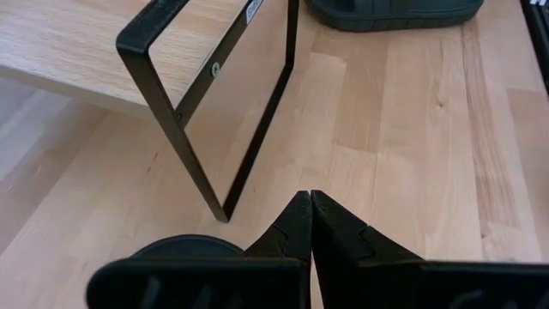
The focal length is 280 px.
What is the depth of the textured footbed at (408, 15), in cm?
39.5
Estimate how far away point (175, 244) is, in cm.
20.1
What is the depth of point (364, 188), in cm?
25.9
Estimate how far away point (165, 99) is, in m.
0.102
